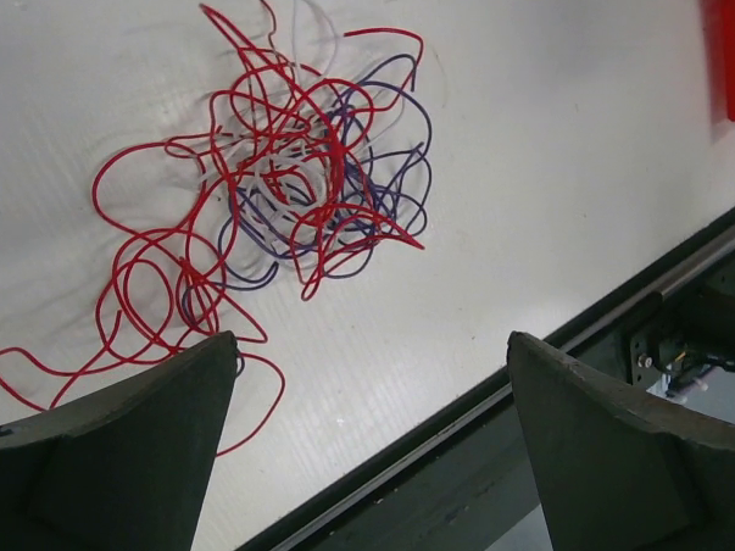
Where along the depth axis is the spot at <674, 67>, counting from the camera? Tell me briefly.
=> About 38.3cm from the camera.
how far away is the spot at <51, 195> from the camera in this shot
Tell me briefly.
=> It's roughly 21.1cm from the lens.
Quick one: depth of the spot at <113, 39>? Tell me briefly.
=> Looks like 20.8cm.
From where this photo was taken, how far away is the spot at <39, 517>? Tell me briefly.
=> Looks like 6.3cm.
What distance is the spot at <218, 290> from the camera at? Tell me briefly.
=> Approximately 25.4cm.
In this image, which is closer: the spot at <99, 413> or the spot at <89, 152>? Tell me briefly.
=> Closer: the spot at <99, 413>
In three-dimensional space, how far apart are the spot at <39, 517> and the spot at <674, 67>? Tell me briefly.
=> Around 47.7cm, point to point.
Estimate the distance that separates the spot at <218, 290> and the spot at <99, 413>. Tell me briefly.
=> My estimate is 17.4cm.
